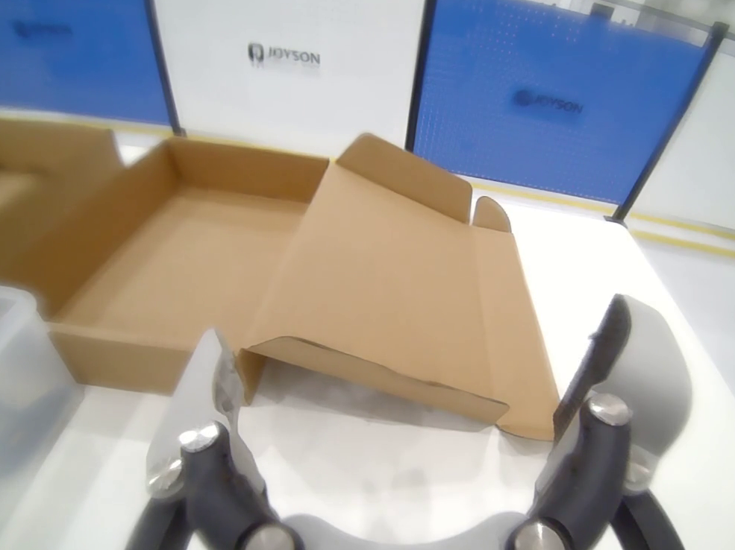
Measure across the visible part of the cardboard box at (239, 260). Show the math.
True size ≈ 48.5 cm
Edge pixels: (46, 237), (528, 295)
Size in pixels = √((528 − 46)² + (295 − 237)²) = 485 px
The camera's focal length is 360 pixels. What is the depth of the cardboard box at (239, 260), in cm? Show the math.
Distance = focal length × true size / size in pixels = 360 × 48.5 / 485 = 36.0 cm
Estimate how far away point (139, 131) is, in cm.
230.8
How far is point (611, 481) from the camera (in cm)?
6.3
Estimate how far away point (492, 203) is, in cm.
51.2
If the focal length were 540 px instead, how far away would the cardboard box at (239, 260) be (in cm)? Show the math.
Distance = focal length × true size / size in pixels = 540 × 48.5 / 485 = 54.0 cm
